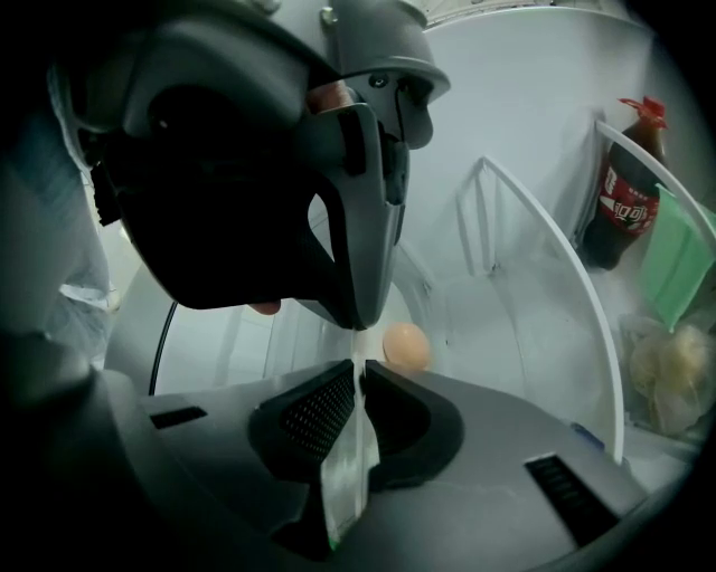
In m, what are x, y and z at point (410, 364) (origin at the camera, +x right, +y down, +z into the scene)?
(0.047, 0.077, 0.146)

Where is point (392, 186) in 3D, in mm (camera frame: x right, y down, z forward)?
(17, -52, 83)

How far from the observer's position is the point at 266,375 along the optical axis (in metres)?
0.18

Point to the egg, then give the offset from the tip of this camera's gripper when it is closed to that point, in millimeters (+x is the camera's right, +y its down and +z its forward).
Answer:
(405,348), offset (49, 7, 41)

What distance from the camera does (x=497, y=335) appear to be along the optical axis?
0.924 feet

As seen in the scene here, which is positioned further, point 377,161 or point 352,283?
point 352,283

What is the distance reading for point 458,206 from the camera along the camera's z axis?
8.21 inches

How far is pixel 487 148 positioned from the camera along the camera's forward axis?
13.5cm

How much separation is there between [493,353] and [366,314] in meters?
0.34

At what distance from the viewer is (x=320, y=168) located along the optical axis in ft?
0.21

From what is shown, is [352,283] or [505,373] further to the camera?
[505,373]

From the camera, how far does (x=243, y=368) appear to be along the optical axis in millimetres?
166

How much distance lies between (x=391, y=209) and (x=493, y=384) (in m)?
0.38

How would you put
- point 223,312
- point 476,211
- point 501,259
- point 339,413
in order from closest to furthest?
point 339,413
point 223,312
point 476,211
point 501,259

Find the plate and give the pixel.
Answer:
(349, 475)

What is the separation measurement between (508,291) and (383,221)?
383 millimetres

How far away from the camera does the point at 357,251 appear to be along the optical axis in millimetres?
84

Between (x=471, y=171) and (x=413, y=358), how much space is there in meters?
0.22

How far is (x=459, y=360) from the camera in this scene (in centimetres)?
30.9
